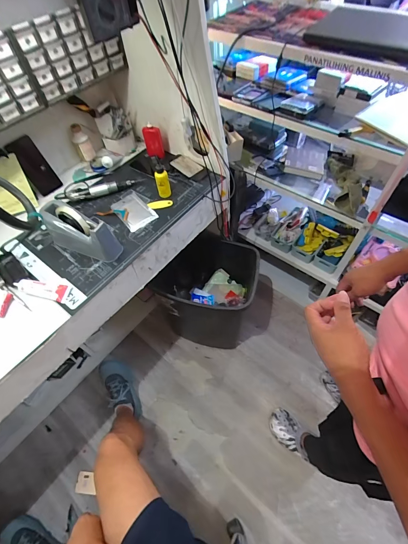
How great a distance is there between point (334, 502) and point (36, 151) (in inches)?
59.06

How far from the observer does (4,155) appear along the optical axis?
707 mm

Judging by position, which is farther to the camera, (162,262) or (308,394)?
(308,394)

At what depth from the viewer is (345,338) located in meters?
0.39

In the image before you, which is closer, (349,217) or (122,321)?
(349,217)

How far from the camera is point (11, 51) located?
1.815 ft

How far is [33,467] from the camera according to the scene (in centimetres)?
109.4

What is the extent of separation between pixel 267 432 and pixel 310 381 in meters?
0.29

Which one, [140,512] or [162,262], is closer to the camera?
[140,512]

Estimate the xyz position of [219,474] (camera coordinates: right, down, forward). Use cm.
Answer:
(5.8, 78.2, 107.2)

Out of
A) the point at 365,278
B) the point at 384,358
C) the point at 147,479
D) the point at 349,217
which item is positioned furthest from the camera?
the point at 349,217

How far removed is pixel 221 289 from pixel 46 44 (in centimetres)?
93.7

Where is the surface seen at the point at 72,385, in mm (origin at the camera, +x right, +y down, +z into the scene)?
(-572, 495, 1210)

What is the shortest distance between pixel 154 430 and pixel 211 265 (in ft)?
2.43

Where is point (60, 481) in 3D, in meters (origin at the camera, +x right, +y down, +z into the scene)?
(-0.547, 0.799, 1.059)

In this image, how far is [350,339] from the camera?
15.07 inches

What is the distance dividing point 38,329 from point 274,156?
114.8 centimetres

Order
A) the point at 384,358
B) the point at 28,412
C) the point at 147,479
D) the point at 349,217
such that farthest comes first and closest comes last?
the point at 28,412 > the point at 349,217 > the point at 147,479 > the point at 384,358

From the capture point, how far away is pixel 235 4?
3.011ft

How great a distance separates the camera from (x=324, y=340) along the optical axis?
0.41 meters

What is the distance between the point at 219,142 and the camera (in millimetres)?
779

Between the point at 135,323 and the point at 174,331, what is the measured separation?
0.20 metres

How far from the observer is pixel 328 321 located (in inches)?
18.71
